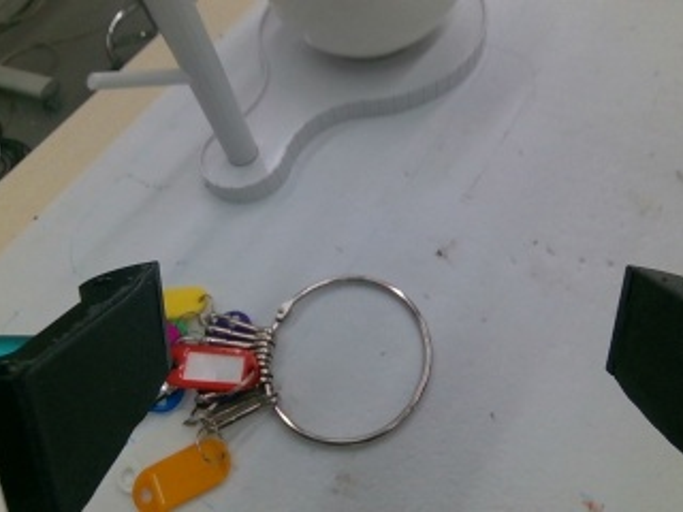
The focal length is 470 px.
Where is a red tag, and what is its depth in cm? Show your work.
Location: (214, 368)
Edge pixels: (211, 392), (215, 345)
Size in pixels = √((215 - 211)² + (392 - 345)²) = 47 px
Real size ≈ 2.3 cm
Depth = focal length · real size / size in pixels = 470 · 2.3 / 47 = 23.0 cm
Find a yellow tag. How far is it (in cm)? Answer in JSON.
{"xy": [193, 470], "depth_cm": 21.8}
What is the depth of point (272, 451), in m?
0.222
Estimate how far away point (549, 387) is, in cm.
21.9
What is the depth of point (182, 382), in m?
0.224
